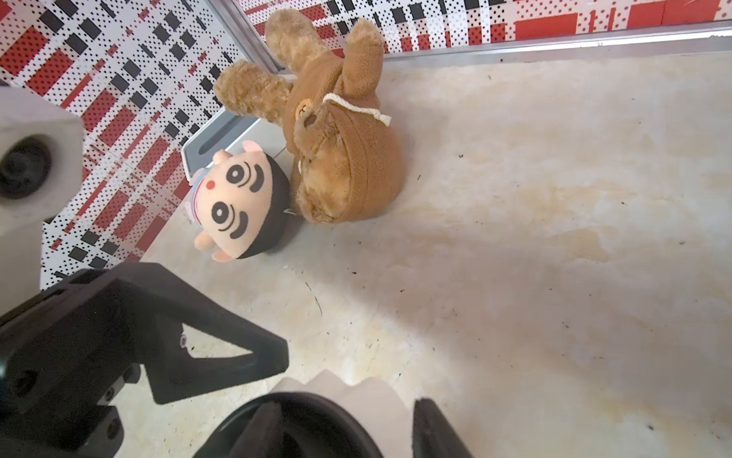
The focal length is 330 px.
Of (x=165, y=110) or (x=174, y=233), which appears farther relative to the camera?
(x=165, y=110)

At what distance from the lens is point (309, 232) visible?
413 millimetres

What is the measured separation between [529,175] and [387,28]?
0.351m

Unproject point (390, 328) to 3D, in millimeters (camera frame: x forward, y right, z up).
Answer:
(305, 21, -86)

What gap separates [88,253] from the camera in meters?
0.541

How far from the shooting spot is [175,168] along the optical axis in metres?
0.628

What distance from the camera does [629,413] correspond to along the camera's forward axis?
0.700ft

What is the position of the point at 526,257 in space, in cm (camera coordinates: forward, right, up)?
(28.8, 13.4, -2.3)

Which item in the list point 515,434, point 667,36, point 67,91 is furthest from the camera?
point 67,91

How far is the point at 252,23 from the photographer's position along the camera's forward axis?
66.3 cm

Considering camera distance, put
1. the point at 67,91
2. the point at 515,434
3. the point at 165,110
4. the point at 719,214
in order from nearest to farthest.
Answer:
1. the point at 515,434
2. the point at 719,214
3. the point at 67,91
4. the point at 165,110

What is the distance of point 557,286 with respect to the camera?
26.7 cm

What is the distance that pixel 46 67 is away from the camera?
0.457 meters

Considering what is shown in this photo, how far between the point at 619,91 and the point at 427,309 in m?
0.264

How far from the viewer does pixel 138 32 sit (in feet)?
1.765

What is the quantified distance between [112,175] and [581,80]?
0.689 meters

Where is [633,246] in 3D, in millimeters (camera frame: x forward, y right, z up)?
(261, 197, -13)

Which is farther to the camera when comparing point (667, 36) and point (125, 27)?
point (125, 27)

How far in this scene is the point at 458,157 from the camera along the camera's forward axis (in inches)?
14.69

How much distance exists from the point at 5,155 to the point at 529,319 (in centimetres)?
29.9

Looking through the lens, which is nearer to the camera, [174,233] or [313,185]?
[313,185]

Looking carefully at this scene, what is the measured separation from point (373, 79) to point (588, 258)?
0.843 feet

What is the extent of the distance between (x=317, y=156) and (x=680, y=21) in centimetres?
39.5
